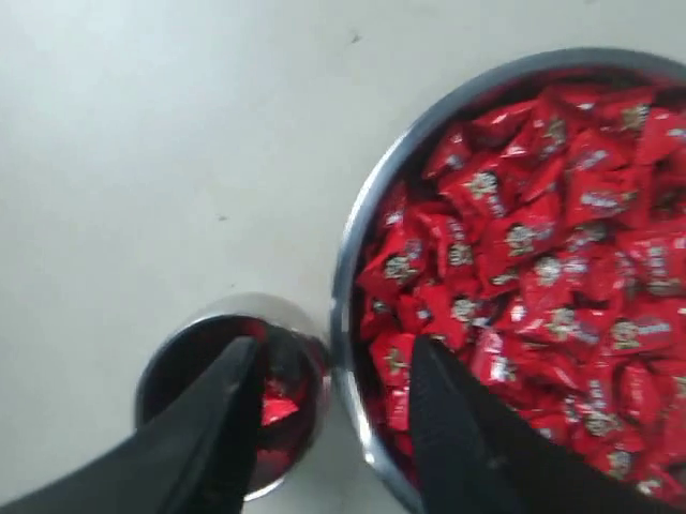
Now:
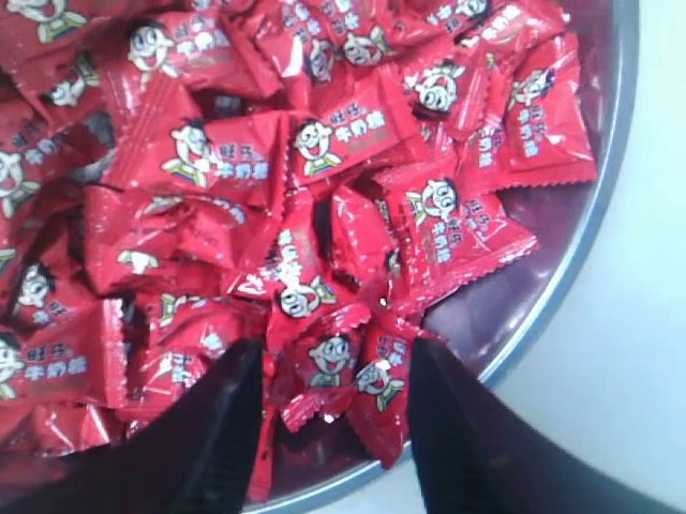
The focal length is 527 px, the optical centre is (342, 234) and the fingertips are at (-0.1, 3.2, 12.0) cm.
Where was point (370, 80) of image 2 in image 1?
[660, 305]
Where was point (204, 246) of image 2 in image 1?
[557, 374]
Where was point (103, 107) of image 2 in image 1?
[518, 290]
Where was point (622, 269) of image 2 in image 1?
out of view
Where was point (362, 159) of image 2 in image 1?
[653, 347]
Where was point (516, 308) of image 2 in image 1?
out of view
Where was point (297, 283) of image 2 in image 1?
[599, 412]
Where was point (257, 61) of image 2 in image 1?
[599, 282]
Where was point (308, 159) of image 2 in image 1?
[618, 340]
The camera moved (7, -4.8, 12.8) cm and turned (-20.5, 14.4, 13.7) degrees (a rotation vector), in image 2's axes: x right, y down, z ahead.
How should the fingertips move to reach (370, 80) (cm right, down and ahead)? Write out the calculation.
In image 1: (660, 305)
Lens distortion: small
Corrected for the turn = (660, 305) rotated by (20.5, -14.4, -13.7) degrees = (494, 60)
Parallax in x = 494 - 370 = 124 px
Pixels from centre = 494 - 342 = 152 px
Depth = (focal length × move right - pixels from centre × move ahead) / parallax = (527 × 7 - 152 × 12.8) / 124 = (3689 - 1945.6) / 124 = 1743.4 / 124 = 14.1 cm
Right of the camera = (x - centre x) × depth / focal length = (370 - 342) × 14.1 / 527 = 0.7 cm
Down from the camera = (y - centre y) × depth / focal length = (80 - 234) × 14.1 / 527 = -4.1 cm
Offset = (right, down, depth) - fingertips = (0.7, -4.1, 14.1) - (-0.1, 3.2, 12.0) = (0.8, -7.3, 2.1) cm
Would the fingertips close on that exact spot? no
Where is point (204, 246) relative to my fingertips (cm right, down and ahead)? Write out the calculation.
In image 1: (557, 374)
Lens distortion: small
Corrected for the turn = (557, 374) rotated by (20.5, -14.4, -13.7) degrees = (415, 145)
Parallax in x = 415 - 204 = 211 px
Pixels from centre = 415 - 342 = 73 px
Depth = (focal length × move right - pixels from centre × move ahead) / parallax = (527 × 7 - 73 × 12.8) / 211 = (3689 - 934.4) / 211 = 2754.6 / 211 = 13.1 cm
Right of the camera = (x - centre x) × depth / focal length = (204 - 342) × 13.1 / 527 = -3.4 cm
Down from the camera = (y - centre y) × depth / focal length = (246 - 234) × 13.1 / 527 = 0.3 cm
Offset = (right, down, depth) - fingertips = (-3.4, 0.3, 13.1) - (-0.1, 3.2, 12.0) = (-3.3, -2.9, 1.1) cm
Would the fingertips close on that exact spot? no
